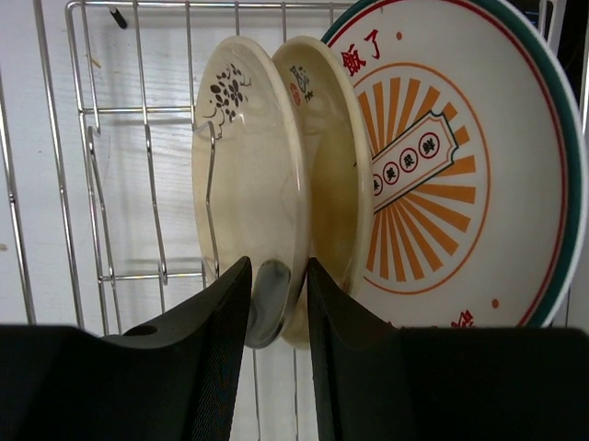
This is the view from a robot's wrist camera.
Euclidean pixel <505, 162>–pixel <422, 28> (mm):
66
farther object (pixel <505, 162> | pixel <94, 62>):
pixel <94, 62>
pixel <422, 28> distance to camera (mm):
146
